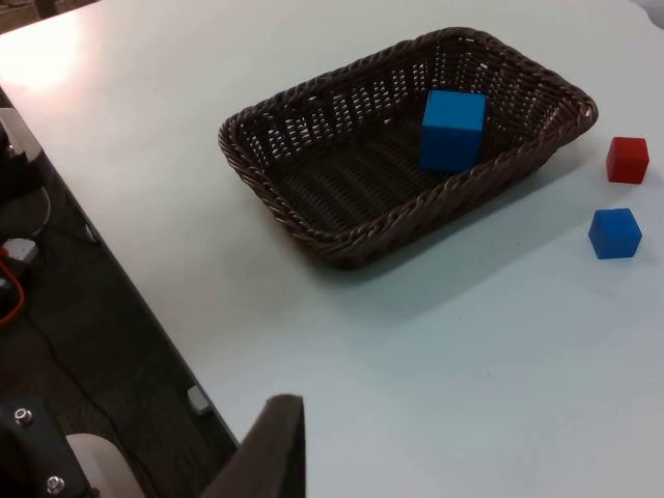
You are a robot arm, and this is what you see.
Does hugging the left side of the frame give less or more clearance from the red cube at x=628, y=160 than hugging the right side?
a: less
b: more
b: more
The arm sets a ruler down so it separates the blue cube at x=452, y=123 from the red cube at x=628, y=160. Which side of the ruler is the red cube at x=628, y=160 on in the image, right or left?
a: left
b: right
b: right
